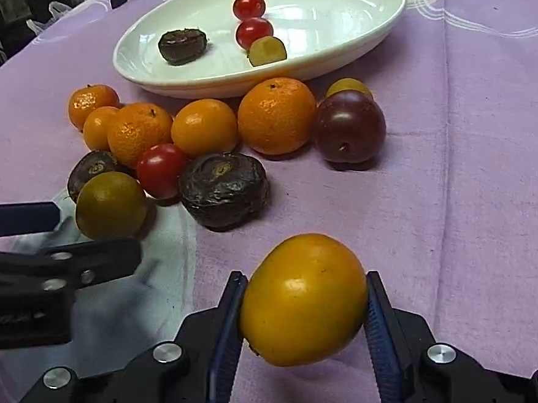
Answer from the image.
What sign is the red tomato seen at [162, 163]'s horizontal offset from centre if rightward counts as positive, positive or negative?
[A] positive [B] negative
B
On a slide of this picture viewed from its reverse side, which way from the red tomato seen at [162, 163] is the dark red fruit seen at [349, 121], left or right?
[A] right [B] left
B
